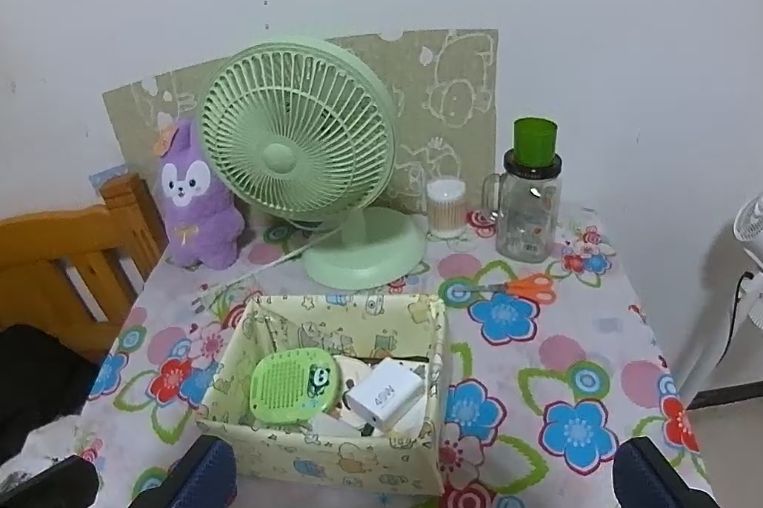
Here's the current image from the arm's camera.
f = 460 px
(1) Which is smaller in the real world: the white charger block @ (391, 386) or the yellow patterned box @ (367, 326)?
Solution: The white charger block
(2) Which direction on screen, down or up, brings the green desk fan @ (297, 119) to the yellow patterned box @ (367, 326)?
Solution: Down
(3) Is the green desk fan @ (297, 119) located up or down from the white charger block @ (391, 386), as seen in the picture?
Solution: Up
